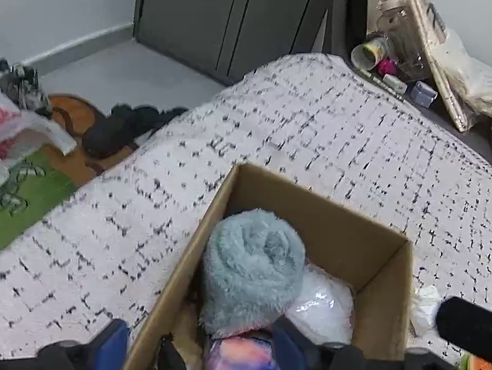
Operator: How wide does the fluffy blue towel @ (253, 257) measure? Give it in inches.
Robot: A gripper closing on the fluffy blue towel @ (253, 257) needs an opening of about 2.8 inches.
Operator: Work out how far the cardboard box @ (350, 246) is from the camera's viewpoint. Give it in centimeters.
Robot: Relative to the camera, the cardboard box @ (350, 246) sits at a depth of 29.6 centimeters.
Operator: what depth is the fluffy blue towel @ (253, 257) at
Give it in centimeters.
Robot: The distance between the lens and the fluffy blue towel @ (253, 257) is 26.3 centimeters.
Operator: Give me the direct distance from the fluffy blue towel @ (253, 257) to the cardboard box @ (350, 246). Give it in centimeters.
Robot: The segment joining the fluffy blue towel @ (253, 257) and the cardboard box @ (350, 246) has a length of 9.2 centimeters.
